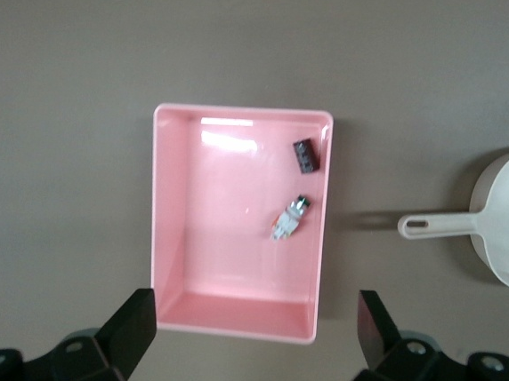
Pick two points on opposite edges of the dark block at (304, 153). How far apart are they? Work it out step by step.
True span ~ 5.4 cm
Endpoints: (300, 140), (311, 173)
Span in the image = sqrt((311 - 300)**2 + (173 - 140)**2) = 35 px
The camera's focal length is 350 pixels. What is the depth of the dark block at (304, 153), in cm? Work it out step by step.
Distance from the camera = focal length * true span / span in the image = 350 * 5.4 / 35 = 54.0 cm
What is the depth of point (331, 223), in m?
0.564
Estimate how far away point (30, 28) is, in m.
0.574
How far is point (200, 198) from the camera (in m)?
0.577
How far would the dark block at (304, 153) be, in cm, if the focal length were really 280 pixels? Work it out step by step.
Distance from the camera = focal length * true span / span in the image = 280 * 5.4 / 35 = 43.2 cm
